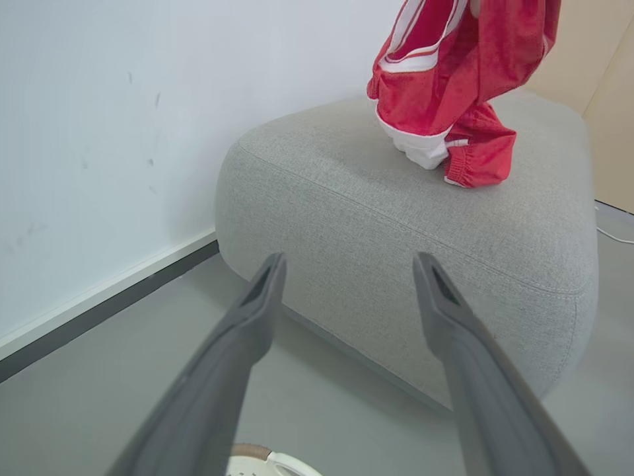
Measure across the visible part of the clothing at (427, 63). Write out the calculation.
Physical span ≈ 14.2 cm
Opposite edges: (382, 48), (506, 91)
Span in the image = √((506 − 382)² + (91 − 48)²) = 131 px
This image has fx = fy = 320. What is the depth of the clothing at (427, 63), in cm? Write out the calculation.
Distance = focal length × physical span / span in the image = 320 × 14.2 / 131 = 34.7 cm
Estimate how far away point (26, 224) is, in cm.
38.7
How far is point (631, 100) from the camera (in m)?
1.120
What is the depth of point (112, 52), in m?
0.391
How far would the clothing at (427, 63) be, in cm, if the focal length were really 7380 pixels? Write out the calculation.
Distance = focal length × physical span / span in the image = 7380 × 14.2 / 131 = 800.0 cm
